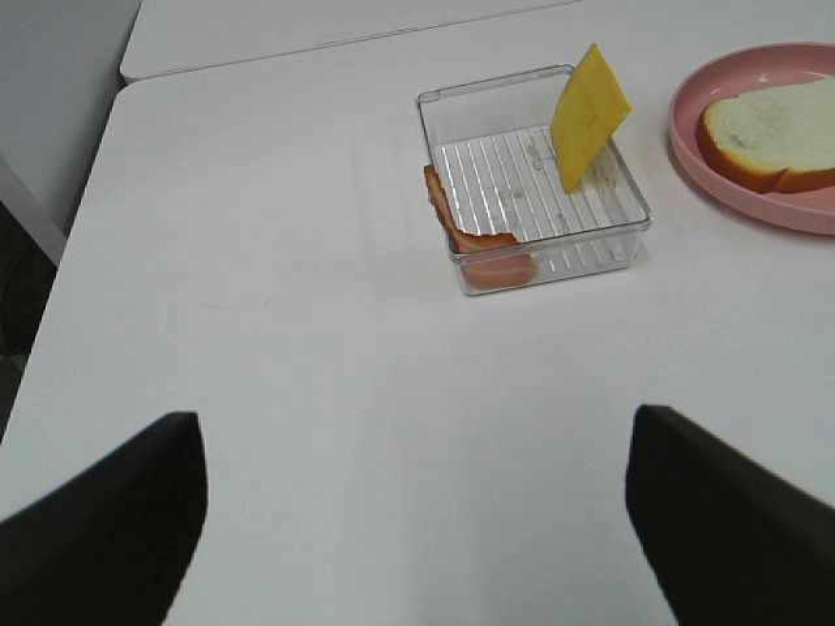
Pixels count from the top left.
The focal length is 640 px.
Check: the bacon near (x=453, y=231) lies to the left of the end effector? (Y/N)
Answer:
N
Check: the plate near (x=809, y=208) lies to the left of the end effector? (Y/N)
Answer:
N
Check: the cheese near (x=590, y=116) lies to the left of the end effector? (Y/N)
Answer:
N
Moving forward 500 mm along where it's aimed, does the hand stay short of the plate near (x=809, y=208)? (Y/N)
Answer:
N
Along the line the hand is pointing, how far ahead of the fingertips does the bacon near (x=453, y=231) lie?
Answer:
31.3 cm from the fingertips.
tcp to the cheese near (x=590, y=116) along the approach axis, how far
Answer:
Approximately 39.4 cm.
